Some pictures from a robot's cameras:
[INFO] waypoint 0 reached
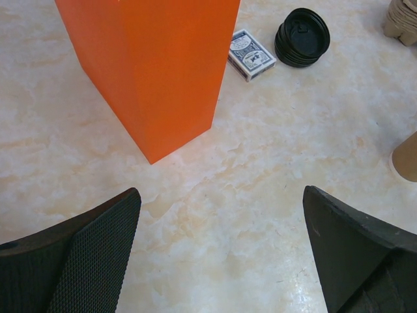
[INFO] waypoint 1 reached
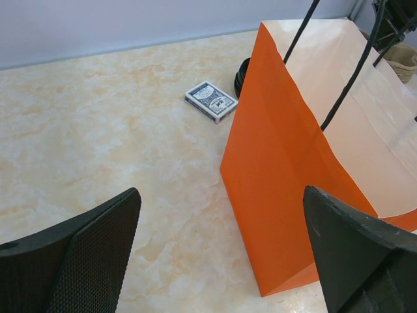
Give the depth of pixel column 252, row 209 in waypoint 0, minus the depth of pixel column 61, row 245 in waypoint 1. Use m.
0.325
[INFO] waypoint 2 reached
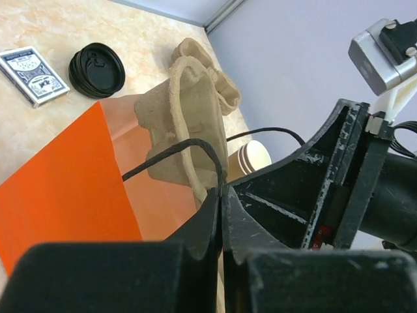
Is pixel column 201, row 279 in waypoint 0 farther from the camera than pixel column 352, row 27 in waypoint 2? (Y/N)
N
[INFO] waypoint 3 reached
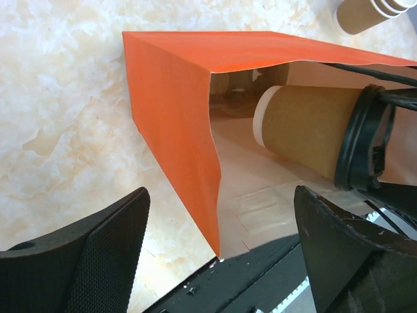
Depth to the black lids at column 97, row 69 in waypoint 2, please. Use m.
0.523
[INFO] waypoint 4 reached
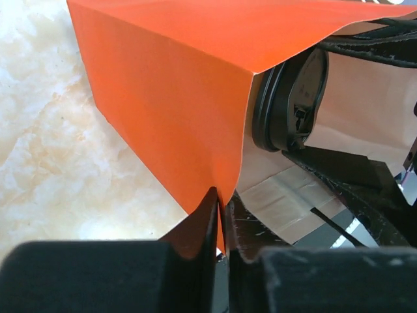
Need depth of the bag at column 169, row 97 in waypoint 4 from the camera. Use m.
0.144
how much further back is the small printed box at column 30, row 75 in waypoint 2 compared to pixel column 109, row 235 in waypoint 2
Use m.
0.233
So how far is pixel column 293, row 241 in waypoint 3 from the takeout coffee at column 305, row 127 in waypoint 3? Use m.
0.278
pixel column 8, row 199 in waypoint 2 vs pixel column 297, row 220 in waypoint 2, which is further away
pixel column 8, row 199 in waypoint 2
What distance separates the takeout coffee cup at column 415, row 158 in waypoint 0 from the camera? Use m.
0.400
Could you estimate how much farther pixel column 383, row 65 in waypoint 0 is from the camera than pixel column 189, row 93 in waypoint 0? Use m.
0.231
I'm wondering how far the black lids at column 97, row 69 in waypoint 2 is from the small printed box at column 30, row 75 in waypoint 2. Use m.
0.108
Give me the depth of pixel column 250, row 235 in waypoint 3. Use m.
0.187
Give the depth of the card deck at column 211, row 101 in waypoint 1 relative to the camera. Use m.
0.558
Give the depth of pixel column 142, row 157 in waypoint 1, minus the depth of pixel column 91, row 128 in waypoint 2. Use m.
0.270
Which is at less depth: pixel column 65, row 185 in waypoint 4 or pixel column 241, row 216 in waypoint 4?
pixel column 241, row 216 in waypoint 4
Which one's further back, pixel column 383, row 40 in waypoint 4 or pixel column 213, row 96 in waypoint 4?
pixel column 383, row 40 in waypoint 4
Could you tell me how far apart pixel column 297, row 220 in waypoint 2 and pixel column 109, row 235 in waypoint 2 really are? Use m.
0.144
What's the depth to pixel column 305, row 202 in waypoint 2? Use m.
0.180
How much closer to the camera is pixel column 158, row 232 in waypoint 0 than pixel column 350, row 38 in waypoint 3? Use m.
0.170
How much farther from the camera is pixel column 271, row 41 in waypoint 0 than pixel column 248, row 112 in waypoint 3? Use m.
0.123
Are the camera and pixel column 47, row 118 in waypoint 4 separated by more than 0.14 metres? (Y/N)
Y
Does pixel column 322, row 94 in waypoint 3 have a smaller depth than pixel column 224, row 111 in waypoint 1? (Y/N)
Y
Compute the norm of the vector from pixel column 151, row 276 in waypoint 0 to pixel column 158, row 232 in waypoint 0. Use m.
0.055
